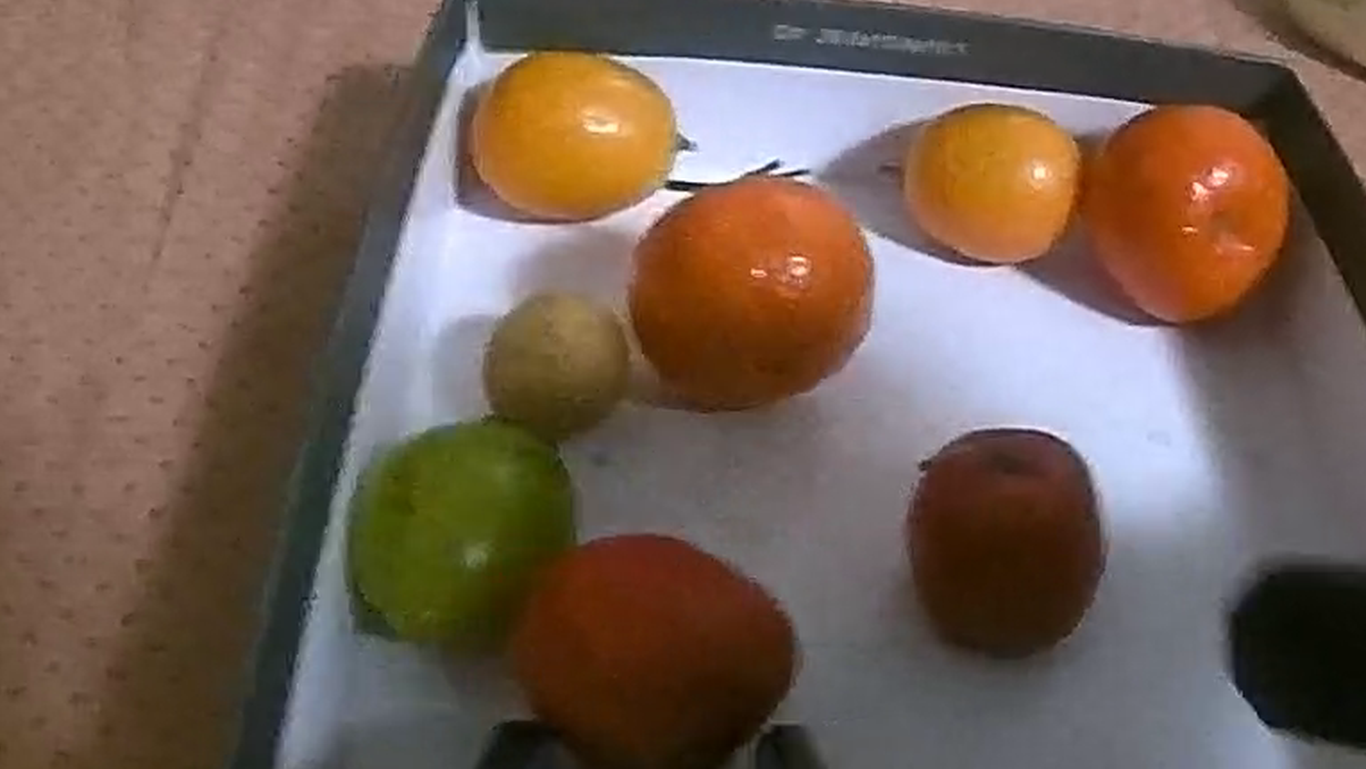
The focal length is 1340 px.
Assess: is the orange fruit too wide for a finger spread of 5.4 cm?
no
what's the camera-frame offset from the orange fruit at (751, 292) to the small tan fruit at (555, 363) (left/right, up/down, forward/back)? Give it in centimeters. No need to be exact.
3 cm to the left, 1 cm down and 0 cm forward
